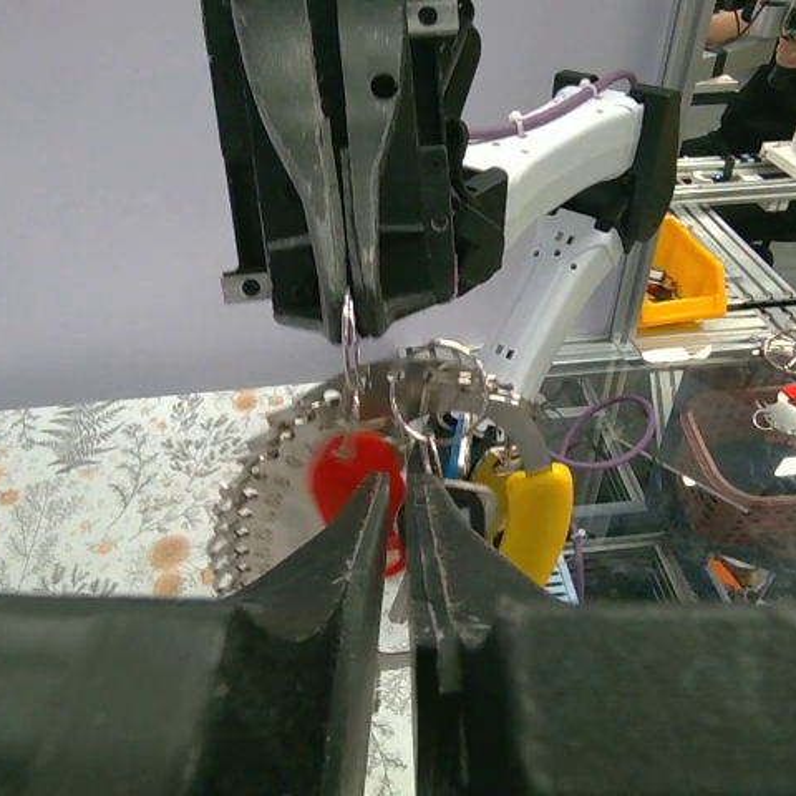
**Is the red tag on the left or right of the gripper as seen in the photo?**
left

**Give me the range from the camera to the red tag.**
about 5.6 inches

